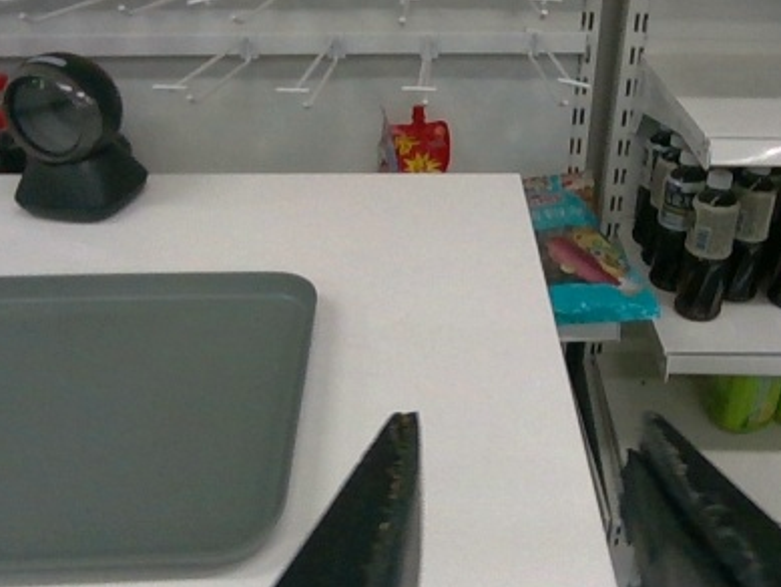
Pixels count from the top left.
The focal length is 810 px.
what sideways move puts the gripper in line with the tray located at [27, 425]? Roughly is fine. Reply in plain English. That's 25 centimeters to the left.
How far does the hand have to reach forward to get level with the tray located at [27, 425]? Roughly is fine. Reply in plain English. 27 centimeters from the fingertips.
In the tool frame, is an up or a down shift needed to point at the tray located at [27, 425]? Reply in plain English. It's down in the gripper's frame.
